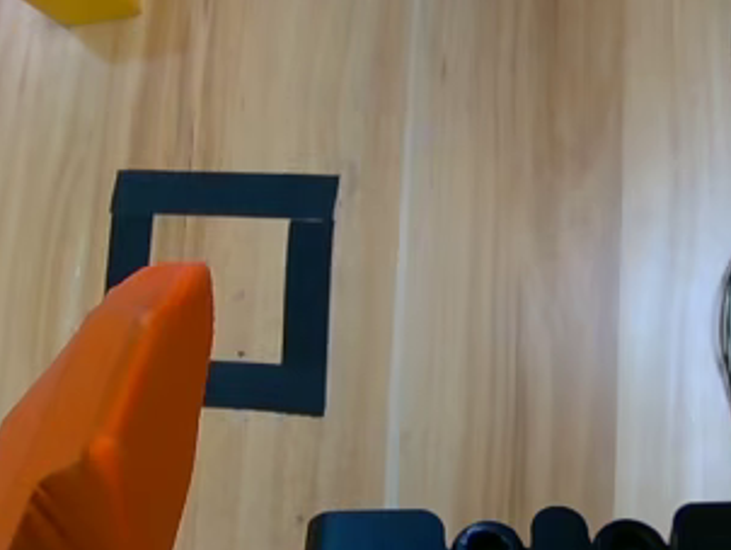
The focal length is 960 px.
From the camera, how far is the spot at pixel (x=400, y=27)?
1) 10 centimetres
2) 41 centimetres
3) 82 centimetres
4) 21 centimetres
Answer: 2
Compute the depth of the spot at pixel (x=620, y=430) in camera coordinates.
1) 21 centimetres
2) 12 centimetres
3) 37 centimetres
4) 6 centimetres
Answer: 3
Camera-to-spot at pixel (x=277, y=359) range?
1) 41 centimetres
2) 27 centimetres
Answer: 1
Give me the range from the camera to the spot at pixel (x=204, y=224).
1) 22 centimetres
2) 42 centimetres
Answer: 2
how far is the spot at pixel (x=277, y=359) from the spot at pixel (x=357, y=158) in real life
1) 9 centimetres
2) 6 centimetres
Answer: 1
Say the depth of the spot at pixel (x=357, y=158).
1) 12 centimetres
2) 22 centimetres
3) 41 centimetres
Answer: 3
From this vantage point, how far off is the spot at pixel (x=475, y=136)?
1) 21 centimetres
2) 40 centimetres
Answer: 2
